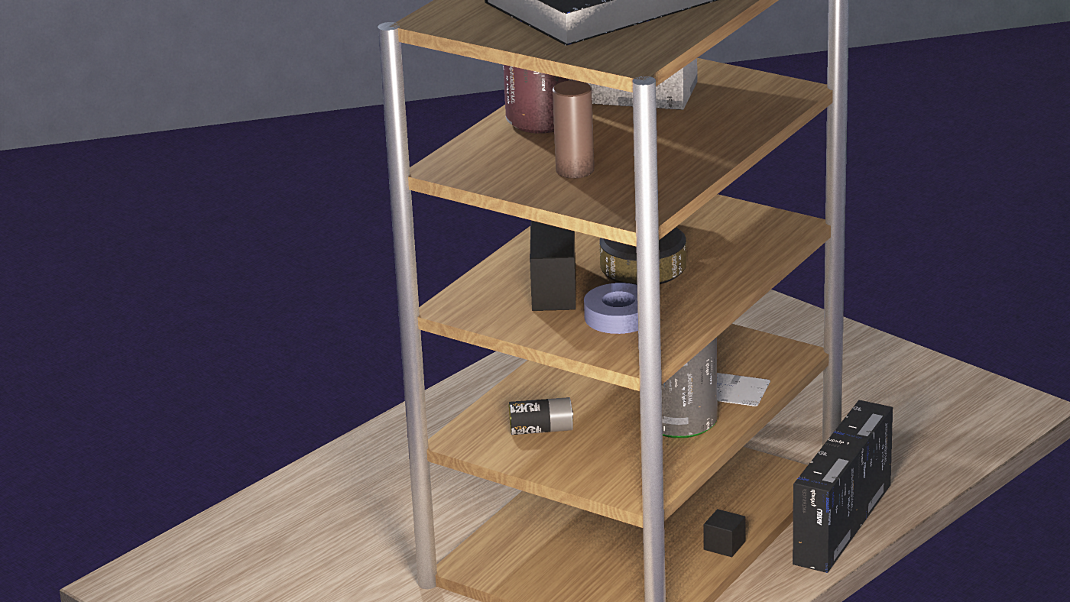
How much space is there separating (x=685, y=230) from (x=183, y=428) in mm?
2245

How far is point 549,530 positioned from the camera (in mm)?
2739

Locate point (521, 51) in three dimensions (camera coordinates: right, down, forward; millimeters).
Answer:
(-12, -220, 2334)

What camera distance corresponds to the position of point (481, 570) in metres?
2.679

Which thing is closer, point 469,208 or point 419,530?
point 419,530

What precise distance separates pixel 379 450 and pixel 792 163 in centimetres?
284.8

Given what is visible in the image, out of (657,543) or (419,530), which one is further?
(419,530)

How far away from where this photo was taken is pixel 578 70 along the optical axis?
7.548 feet

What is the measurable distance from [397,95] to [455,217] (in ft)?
10.014

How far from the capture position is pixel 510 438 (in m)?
2.617

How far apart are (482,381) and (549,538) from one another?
1.189 ft

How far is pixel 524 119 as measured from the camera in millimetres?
2529

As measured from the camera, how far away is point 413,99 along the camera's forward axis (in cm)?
601.0

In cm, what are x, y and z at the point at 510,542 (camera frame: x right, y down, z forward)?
(-2.5, 24.9, 272.2)

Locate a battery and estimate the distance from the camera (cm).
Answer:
[540, 415], 260.4 cm

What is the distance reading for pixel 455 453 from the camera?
2.596 metres

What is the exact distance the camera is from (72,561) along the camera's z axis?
4.390 meters

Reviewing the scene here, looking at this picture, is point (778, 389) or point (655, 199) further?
point (778, 389)
